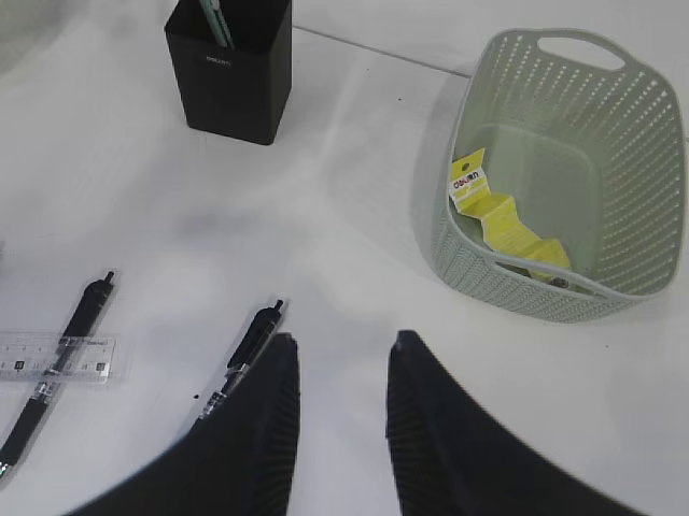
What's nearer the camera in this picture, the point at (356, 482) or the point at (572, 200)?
the point at (356, 482)
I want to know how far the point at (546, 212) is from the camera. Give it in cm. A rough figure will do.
around 44 cm
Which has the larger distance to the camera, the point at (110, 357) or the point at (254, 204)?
the point at (254, 204)
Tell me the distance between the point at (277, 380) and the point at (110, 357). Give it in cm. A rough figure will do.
around 30 cm
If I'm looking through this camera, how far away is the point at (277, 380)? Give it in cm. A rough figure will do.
around 9 cm
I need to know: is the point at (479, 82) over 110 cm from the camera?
no
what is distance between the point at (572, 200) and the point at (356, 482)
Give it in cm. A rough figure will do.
around 29 cm
